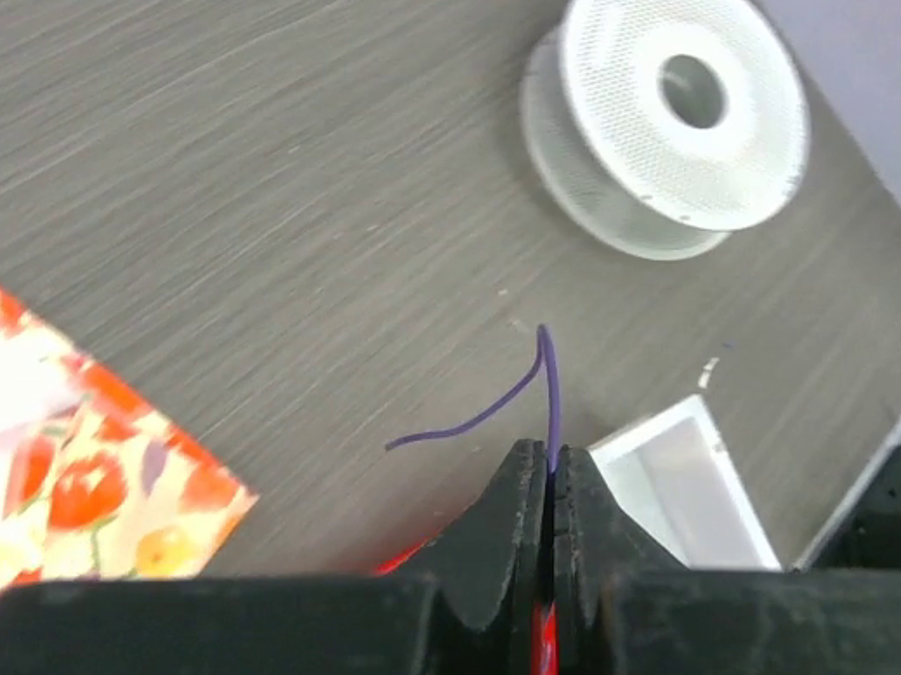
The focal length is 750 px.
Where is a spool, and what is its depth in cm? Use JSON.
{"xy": [664, 110], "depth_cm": 49.2}
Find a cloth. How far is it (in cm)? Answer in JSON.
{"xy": [14, 478], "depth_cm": 33.8}
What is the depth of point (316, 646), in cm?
3.3
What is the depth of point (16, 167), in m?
0.383
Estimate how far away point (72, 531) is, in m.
0.361
